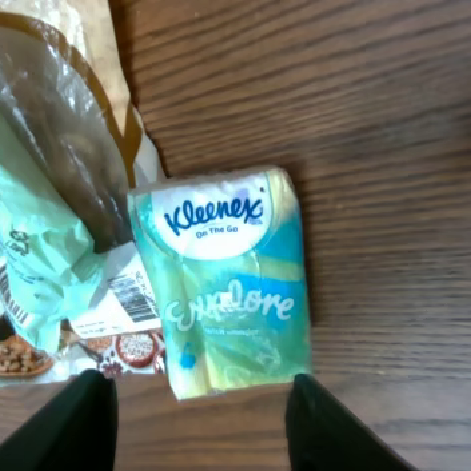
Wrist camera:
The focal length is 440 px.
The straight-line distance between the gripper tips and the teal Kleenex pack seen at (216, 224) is 5.5 centimetres.
